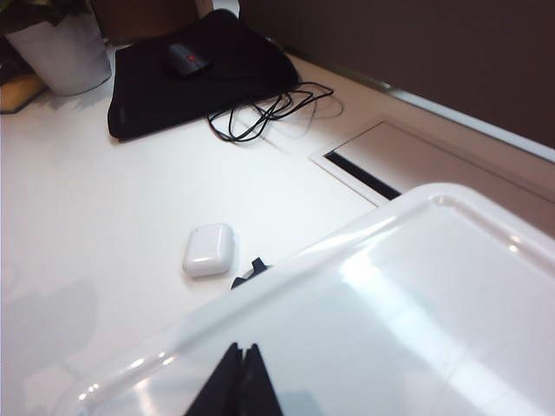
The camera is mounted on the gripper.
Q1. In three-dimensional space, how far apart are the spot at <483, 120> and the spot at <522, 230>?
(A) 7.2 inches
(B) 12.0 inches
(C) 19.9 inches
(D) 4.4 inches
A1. (B) 12.0 inches

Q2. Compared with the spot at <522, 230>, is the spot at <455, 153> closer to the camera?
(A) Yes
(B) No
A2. (B) No

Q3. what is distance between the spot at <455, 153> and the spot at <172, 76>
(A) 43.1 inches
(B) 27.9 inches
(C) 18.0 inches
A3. (C) 18.0 inches

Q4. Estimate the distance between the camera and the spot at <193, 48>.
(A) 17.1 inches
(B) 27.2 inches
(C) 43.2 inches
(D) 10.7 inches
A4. (B) 27.2 inches

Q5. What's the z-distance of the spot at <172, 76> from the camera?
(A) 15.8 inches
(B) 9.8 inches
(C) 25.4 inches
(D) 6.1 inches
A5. (C) 25.4 inches

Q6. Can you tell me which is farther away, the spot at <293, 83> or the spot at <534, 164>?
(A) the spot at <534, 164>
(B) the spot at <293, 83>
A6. (B) the spot at <293, 83>

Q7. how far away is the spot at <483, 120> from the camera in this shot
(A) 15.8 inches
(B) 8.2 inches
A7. (A) 15.8 inches

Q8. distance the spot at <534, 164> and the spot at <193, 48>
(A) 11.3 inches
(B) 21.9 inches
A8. (B) 21.9 inches

